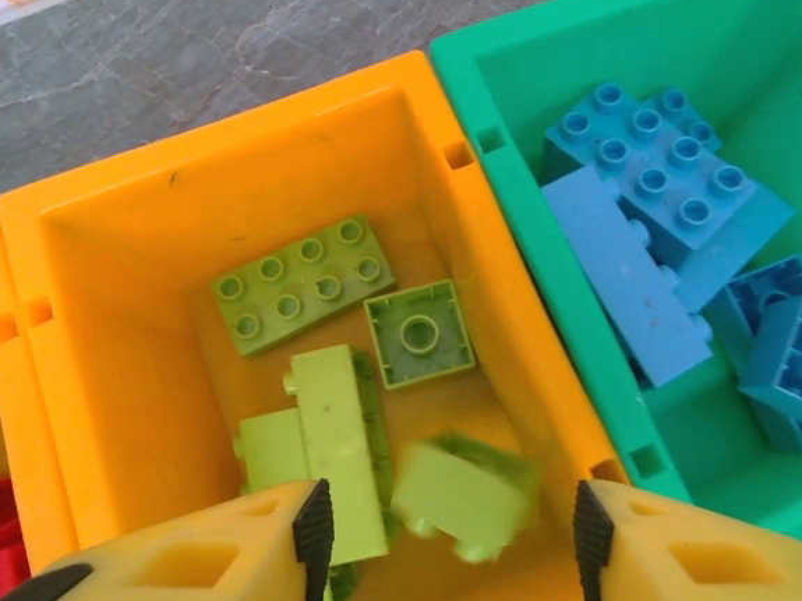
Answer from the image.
Q1. Would the green plastic bin near x=776, y=53 have to shift to the right or to the left to be centred horizontally in the shot?
a. left b. right
A1. a

Q2. Would the gripper's fingertips be short of the rectangular blue brick near x=735, y=311 after a 6 cm push forward?
a. Yes b. No
A2. a

Q3. Seen in this image, does the gripper lie right or left of the rectangular blue brick near x=735, y=311?
a. right b. left
A3. b

Q4. Would advancing the gripper 5 cm along its pointing direction leave the fingertips short of the point level with the green plastic bin near x=776, y=53?
a. Yes b. No
A4. a

